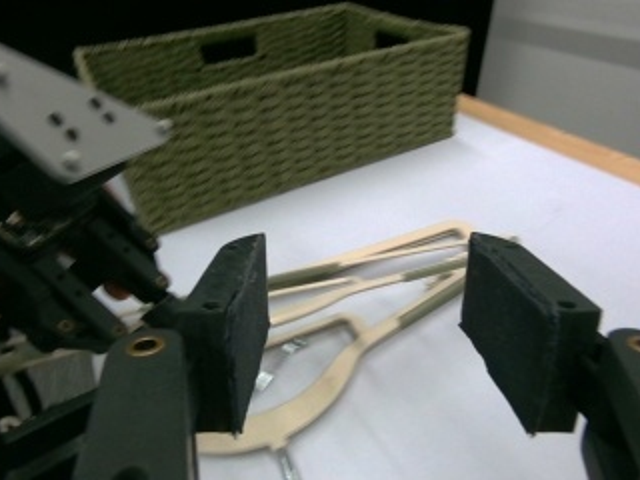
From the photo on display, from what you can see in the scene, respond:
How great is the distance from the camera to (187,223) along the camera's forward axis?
1.366 ft

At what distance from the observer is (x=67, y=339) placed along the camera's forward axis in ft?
0.590

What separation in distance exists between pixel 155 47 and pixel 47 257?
45.7 cm

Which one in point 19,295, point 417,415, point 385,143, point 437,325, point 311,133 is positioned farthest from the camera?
point 385,143

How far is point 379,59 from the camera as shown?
428 millimetres

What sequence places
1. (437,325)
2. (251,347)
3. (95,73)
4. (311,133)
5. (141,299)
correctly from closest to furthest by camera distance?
(251,347)
(141,299)
(437,325)
(311,133)
(95,73)

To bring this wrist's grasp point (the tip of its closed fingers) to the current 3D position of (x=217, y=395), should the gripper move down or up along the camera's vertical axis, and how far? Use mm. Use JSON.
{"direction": "down", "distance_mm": 20}

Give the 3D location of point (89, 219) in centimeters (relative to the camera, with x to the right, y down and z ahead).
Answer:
(-11.2, -1.0, 21.2)

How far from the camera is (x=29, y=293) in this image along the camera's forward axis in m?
0.174

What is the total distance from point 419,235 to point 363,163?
144 mm

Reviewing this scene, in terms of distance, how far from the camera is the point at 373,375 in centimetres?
27.1

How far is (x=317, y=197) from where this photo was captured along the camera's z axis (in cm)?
44.4

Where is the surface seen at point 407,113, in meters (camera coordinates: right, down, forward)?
(0.097, -0.141, 0.479)

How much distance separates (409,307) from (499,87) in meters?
1.607

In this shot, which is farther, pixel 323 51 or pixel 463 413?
pixel 323 51

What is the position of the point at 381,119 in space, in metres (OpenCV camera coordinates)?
(0.066, -0.130, 0.467)

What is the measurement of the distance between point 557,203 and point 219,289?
408 mm

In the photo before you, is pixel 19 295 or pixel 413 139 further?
pixel 413 139

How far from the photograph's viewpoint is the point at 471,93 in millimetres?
1498

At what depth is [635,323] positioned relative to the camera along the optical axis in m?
0.285

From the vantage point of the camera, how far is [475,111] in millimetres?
611

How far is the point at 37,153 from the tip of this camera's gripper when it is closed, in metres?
0.123

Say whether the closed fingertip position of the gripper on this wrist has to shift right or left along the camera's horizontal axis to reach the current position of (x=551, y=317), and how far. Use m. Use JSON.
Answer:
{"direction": "right", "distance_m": 0.026}

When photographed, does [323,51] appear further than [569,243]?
Yes

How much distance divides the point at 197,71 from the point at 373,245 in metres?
0.386

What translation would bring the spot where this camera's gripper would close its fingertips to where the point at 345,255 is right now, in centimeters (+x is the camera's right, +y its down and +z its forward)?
(1.0, 0.6, 24.9)

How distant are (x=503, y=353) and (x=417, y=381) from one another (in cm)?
19.1
